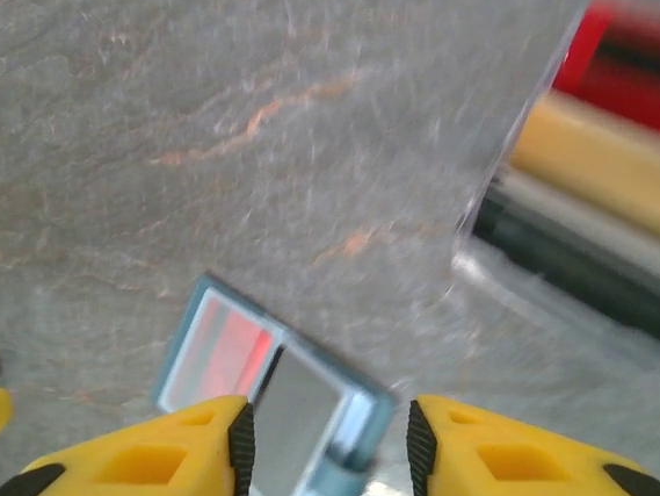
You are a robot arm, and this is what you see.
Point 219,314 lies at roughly 12 in from the camera.
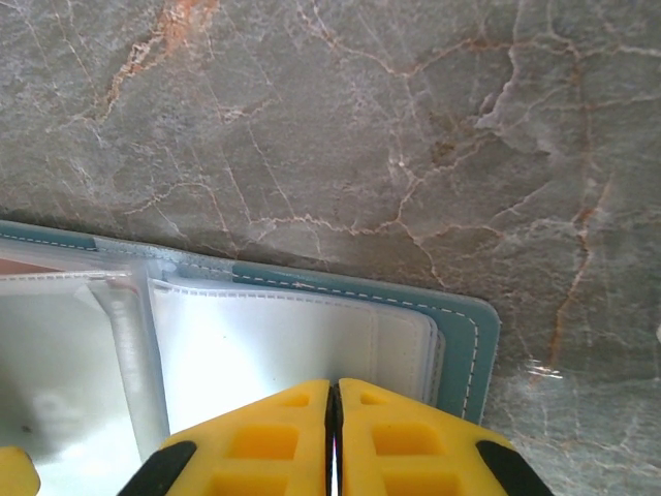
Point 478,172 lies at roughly 3 in from the camera.
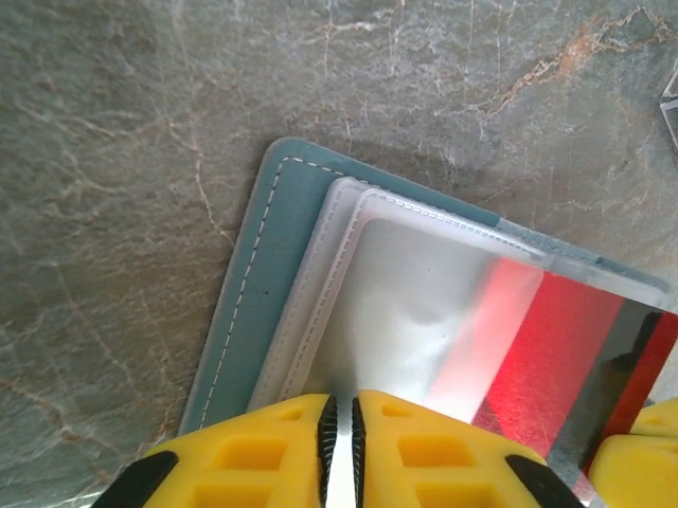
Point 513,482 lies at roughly 2 in from the camera.
